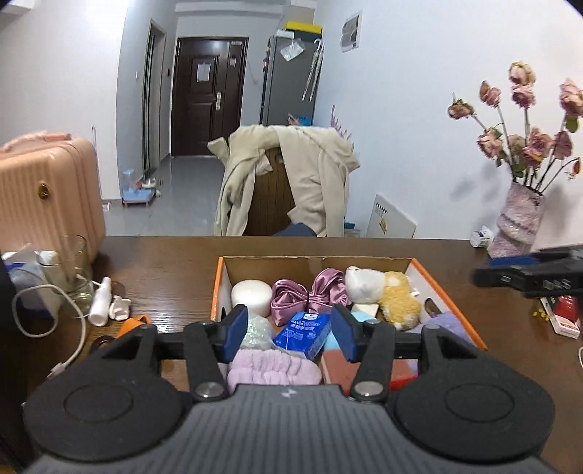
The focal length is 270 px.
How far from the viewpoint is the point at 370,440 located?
42mm

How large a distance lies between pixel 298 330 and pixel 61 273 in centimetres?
36.5

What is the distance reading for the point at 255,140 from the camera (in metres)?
0.987

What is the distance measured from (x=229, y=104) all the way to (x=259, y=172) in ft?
12.183

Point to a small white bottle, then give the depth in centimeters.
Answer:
(100, 300), 32.4 centimeters

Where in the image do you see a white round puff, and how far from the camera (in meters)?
(252, 295), 0.381 meters

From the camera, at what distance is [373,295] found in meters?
0.399

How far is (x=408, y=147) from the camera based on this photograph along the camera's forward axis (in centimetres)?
122.0

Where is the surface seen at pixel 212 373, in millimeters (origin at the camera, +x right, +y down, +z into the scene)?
(-22, 36, 67)

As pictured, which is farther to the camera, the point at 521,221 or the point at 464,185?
the point at 464,185

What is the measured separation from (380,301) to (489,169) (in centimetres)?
73.8

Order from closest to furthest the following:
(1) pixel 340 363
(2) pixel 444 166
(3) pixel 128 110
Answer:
(1) pixel 340 363
(2) pixel 444 166
(3) pixel 128 110

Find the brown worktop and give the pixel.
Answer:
[175, 269]

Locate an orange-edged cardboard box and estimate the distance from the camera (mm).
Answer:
(430,292), 392 mm

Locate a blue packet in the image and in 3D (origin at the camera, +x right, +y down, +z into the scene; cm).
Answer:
(305, 333), at (1.8, 11.1, 32.3)

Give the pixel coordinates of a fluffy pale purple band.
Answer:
[273, 369]

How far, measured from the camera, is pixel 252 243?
577 millimetres

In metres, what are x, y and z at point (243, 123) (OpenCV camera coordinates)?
(-0.777, -2.005, 4.204)

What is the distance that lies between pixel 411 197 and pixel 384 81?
0.756 meters

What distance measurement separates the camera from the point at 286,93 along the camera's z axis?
8.438 ft

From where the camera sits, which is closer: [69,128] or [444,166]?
[444,166]

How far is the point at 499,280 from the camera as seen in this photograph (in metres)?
0.171

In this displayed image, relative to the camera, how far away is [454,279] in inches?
21.00
